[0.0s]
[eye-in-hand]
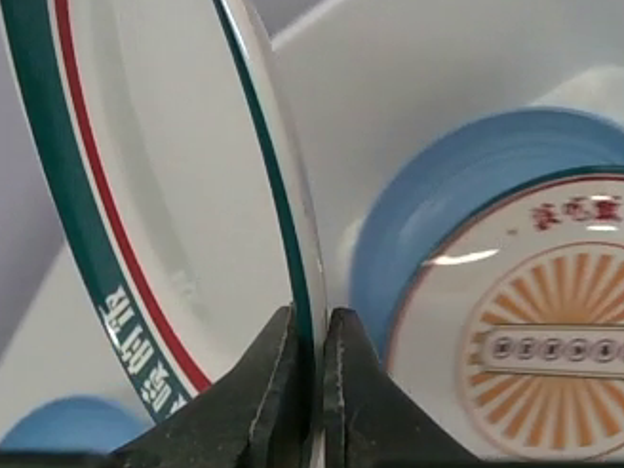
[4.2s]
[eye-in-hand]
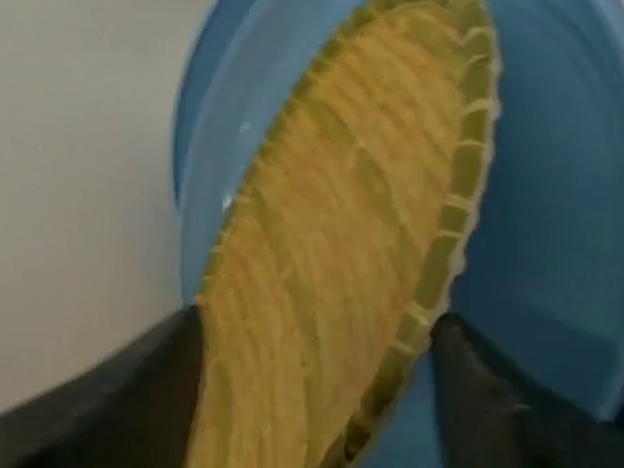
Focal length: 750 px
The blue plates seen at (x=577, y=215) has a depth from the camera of 21 cm.
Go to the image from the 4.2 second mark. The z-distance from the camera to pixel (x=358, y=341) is 18 cm.
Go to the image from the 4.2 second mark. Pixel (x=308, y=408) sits 19 cm from the camera.
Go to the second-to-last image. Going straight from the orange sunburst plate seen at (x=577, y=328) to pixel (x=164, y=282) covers 23 cm.
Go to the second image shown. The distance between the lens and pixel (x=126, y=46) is 35 cm.
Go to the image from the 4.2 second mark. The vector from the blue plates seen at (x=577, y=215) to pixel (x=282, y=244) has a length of 9 cm.
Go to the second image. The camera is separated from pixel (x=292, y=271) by 22 cm.
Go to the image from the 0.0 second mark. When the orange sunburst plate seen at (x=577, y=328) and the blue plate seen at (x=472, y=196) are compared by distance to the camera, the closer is the orange sunburst plate.
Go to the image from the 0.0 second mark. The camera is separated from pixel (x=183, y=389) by 24 cm.
